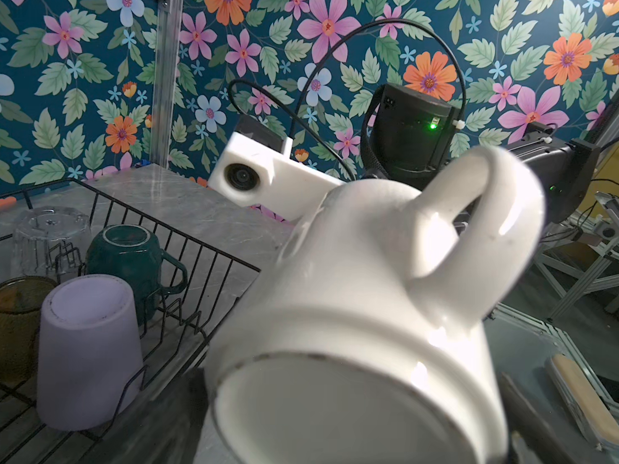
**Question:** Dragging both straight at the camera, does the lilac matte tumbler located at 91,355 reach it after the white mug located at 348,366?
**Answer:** Yes.

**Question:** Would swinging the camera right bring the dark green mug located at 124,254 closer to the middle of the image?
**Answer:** No.

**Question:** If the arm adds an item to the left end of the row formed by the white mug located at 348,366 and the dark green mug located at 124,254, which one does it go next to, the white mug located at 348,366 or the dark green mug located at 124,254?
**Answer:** The dark green mug.

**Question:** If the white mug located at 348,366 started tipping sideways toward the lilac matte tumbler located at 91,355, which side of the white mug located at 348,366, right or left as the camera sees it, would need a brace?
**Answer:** Left.

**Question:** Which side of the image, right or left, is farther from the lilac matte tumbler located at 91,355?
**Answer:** Right.

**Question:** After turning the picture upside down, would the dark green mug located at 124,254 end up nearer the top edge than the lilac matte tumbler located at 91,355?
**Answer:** No.

